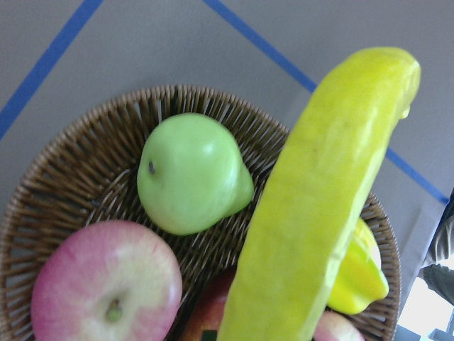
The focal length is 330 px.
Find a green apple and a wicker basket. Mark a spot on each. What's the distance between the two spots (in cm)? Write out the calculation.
Green apple: pixel (194, 180), depth ~ 20.3 cm
Wicker basket: pixel (79, 184), depth ~ 22.2 cm
Difference in the image plane ~ 8.0 cm
Depth difference = 22.2 - 20.3 = 1.9 cm
Straight-line distance = sqrt(difference in the image plane**2 + depth difference**2) = sqrt(8.0**2 + 1.9**2) = 8.2 cm
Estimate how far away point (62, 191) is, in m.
0.214
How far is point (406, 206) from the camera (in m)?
0.356
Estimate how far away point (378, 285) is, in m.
0.239
